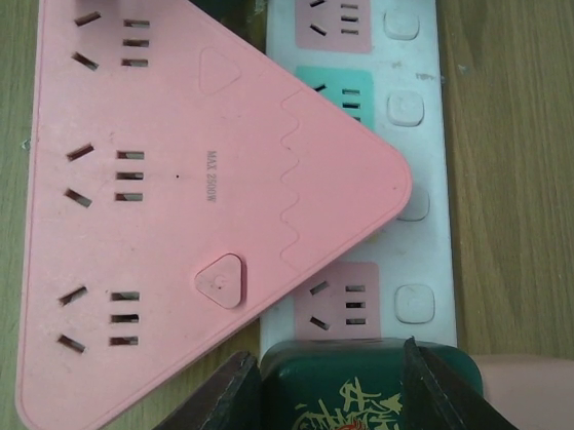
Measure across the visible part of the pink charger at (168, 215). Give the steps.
True size ≈ 10.3 cm
Opposite edges: (28, 207), (377, 229)
Size in pixels = √((377 - 28)² + (229 - 207)²) = 350 px
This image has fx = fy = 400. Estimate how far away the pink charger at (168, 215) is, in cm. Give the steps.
Distance from the camera = focal length · true size / size in pixels = 400 · 10.3 / 350 = 11.8 cm
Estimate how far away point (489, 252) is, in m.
0.20
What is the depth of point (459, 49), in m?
0.22
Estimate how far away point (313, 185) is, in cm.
13.0
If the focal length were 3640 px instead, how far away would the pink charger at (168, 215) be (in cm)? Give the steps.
Distance from the camera = focal length · true size / size in pixels = 3640 · 10.3 / 350 = 107.1 cm
